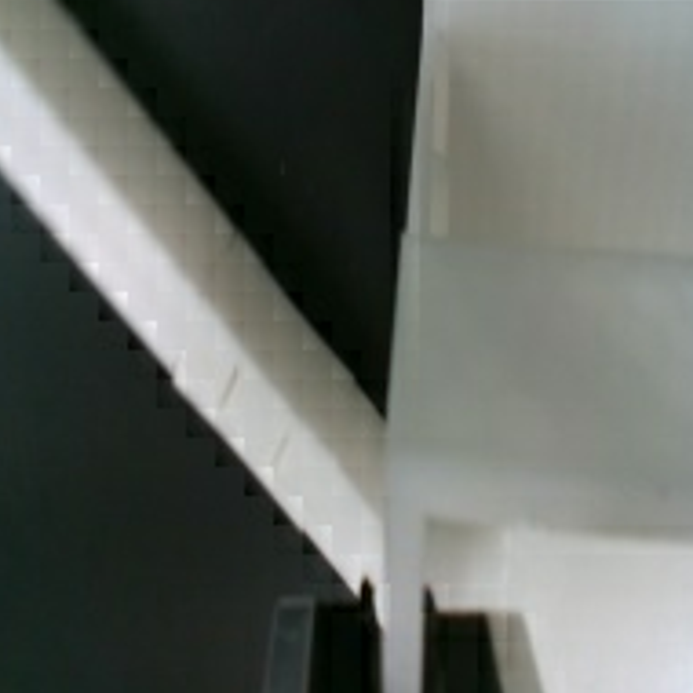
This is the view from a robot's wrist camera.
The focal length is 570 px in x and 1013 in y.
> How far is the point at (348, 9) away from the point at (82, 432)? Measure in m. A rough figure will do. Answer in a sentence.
The Euclidean distance from the point at (348, 9) to the point at (82, 432) measures 0.15 metres.
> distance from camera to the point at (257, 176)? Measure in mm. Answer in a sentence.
The range from the camera to the point at (257, 176) is 195 millimetres.
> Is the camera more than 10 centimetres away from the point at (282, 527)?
Yep
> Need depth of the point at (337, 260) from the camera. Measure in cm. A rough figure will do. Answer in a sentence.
Looking through the camera, the point at (337, 260) is about 20 centimetres away.
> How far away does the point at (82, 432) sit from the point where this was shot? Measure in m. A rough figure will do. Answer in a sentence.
Relative to the camera, the point at (82, 432) sits at a depth of 0.24 metres.
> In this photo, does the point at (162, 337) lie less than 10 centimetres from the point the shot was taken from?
Nope
